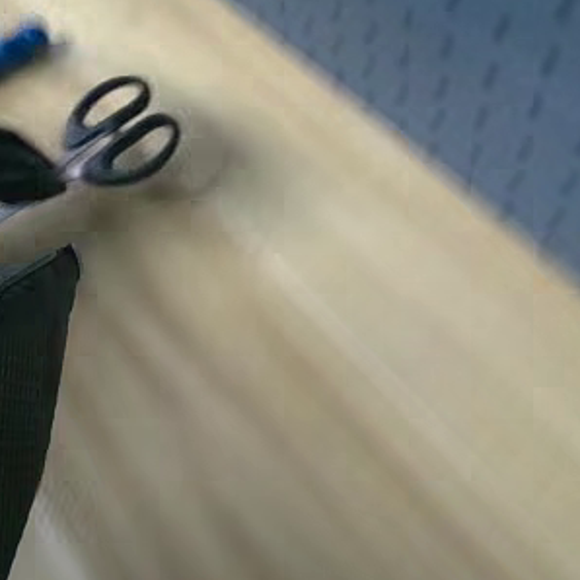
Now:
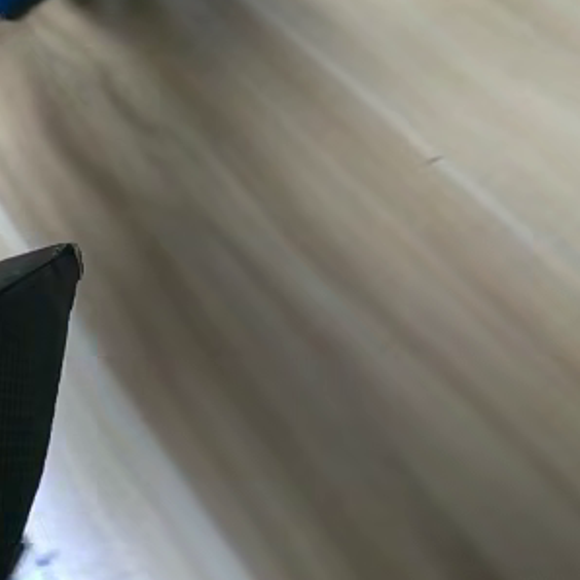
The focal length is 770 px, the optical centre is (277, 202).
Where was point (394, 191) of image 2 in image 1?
[222, 260]
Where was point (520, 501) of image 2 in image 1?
[290, 489]
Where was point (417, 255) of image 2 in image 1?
[234, 308]
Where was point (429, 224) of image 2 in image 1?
[245, 285]
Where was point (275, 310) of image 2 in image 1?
[121, 344]
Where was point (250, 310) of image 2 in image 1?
[101, 344]
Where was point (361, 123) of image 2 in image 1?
[203, 208]
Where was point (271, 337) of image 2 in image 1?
[116, 365]
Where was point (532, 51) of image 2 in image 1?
[334, 164]
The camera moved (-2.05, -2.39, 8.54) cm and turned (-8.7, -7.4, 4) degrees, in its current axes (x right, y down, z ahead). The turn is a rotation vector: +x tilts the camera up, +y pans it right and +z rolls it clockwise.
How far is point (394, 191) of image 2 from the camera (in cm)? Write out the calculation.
In image 1: (222, 260)
Lens distortion: small
With the camera's turn undone = (222, 260) rotated by (8.7, 7.4, -4) degrees = (322, 143)
Parallax in x = 322 − 394 = -72 px
Pixels from centre = 322 − 277 = 45 px
Depth = (focal length × move right − pixels from centre × move ahead) / parallax = (770 × (-2.05) − 45 × 8.54) / (-72) = (-1578.5 − 384.3) / (-72) = -1962.8 / (-72) = 27.3 cm
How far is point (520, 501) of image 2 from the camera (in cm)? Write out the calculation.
In image 1: (290, 489)
Lens distortion: small
With the camera's turn undone = (290, 489) rotated by (8.7, 7.4, -4) degrees = (403, 360)
Parallax in y = 360 − 501 = -141 px
Pixels from centre = 360 − 202 = 158 px
Depth = (focal length × move down − pixels from centre × move ahead) / parallax = (770 × (-2.39) − 158 × 8.54) / (-141) = (-1840.3 − 1349.32) / (-141) = -3189.62 / (-141) = 22.6 cm
